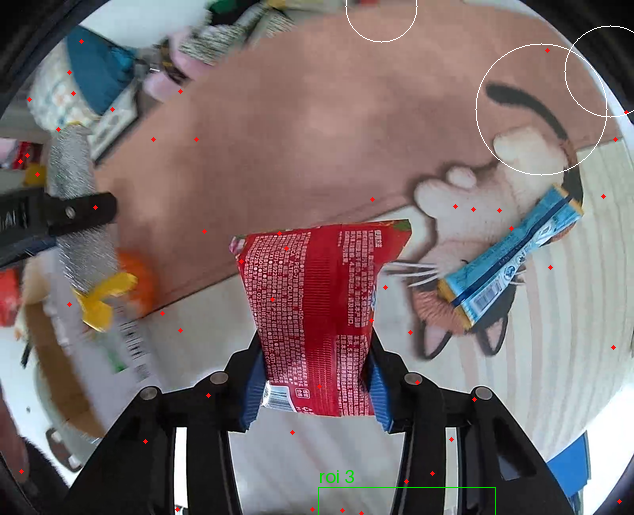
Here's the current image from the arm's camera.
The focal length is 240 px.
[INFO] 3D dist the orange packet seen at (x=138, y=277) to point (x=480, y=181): 31.9 cm.
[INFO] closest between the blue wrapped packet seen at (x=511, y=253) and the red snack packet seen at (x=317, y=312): The red snack packet.
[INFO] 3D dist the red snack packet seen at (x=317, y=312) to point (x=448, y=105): 20.0 cm.
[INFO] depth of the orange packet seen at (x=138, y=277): 19.5 cm.
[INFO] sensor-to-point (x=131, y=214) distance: 21.9 cm.
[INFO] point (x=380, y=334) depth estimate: 17.8 cm.
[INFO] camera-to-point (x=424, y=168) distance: 16.2 cm.
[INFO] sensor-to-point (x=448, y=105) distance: 15.1 cm.
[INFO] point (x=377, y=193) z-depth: 17.1 cm.
